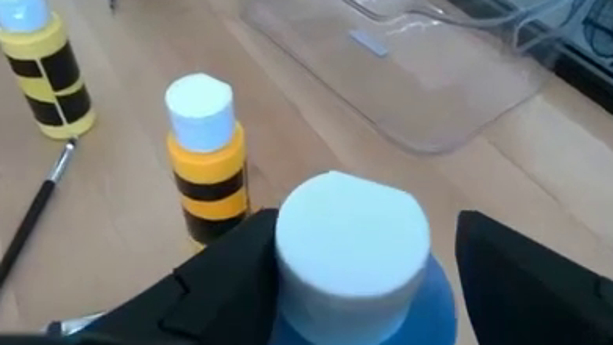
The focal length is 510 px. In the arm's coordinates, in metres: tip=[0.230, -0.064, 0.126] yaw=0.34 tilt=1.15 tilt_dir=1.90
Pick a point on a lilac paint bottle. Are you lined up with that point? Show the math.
Lilac paint bottle: at (353, 322)
Going straight down, the gripper lands at: (376, 230)
Error right in the image ~ -0.006 m
Error up in the image ~ -0.023 m
Image right, in the arm's axes = (cos(yaw), sin(yaw)) = (cos(0.34), sin(0.34)) = (0.943, 0.333)
Image up, in the arm's axes = (-sin(yaw), cos(yaw)) = (-0.333, 0.943)
Move = error right * image right + error up * image up = -0.006 * (0.943, 0.333) + (-0.023) * (-0.333, 0.943) = (0.002, -0.024) m
Target = tip + move = (0.230, -0.064) + (0.002, -0.024) = (0.232, -0.088) m
Distance to move = sqrt(0.002**2 + (-0.024)**2) = 0.024 m
Lined up (within 0.02 m)? 0.024 >= 0.02, so no
